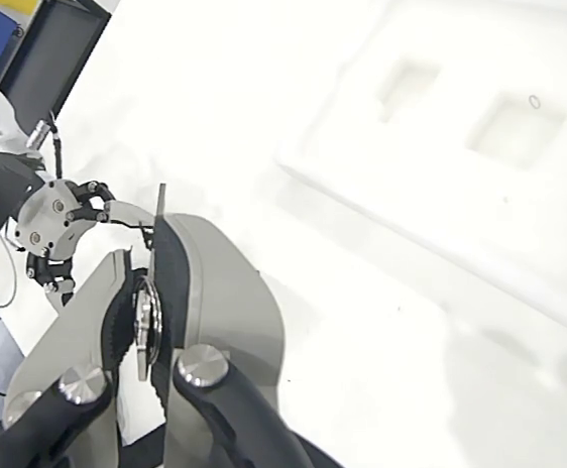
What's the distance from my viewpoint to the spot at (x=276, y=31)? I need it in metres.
I'd estimate 0.556 m.

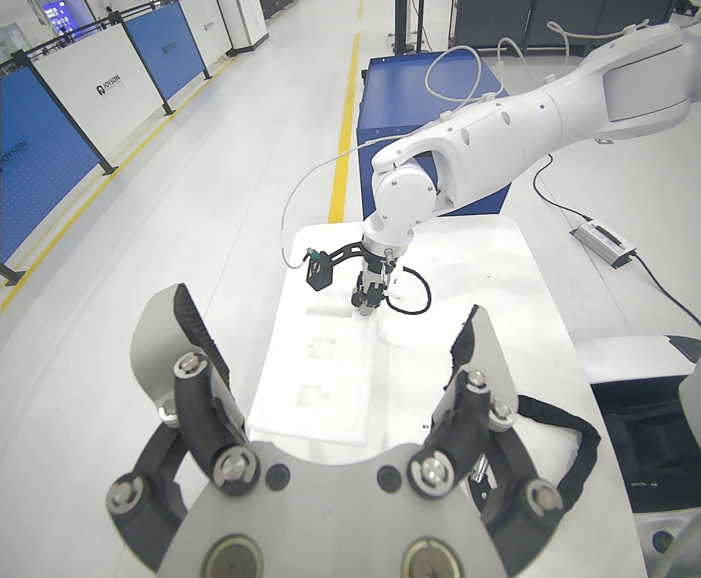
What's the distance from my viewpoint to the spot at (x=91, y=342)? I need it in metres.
I'd estimate 1.404 m.

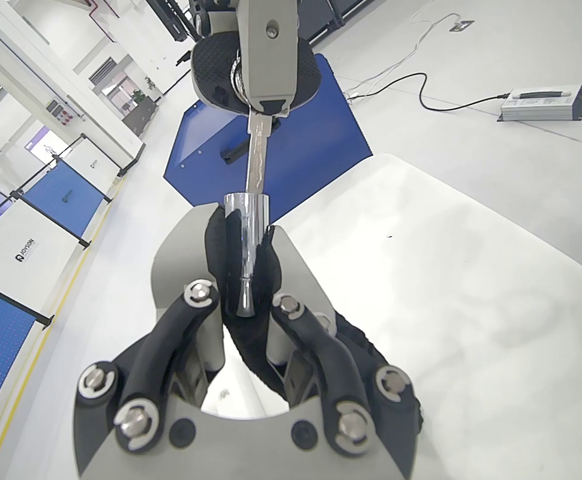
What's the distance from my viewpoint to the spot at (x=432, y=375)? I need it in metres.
I'd estimate 0.314 m.

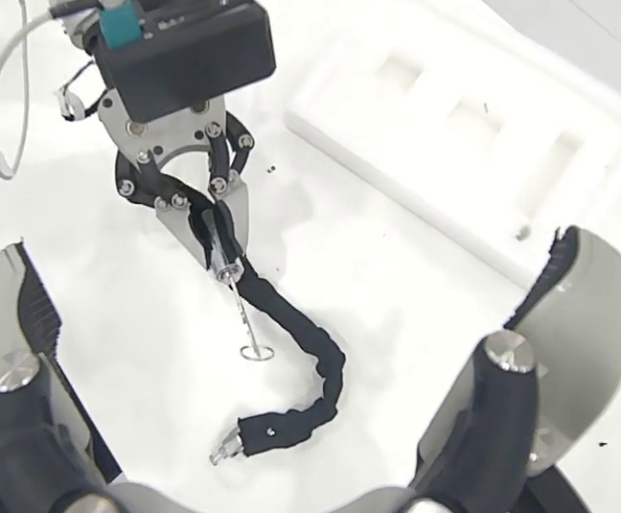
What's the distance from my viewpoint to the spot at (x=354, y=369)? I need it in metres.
I'd estimate 0.445 m.

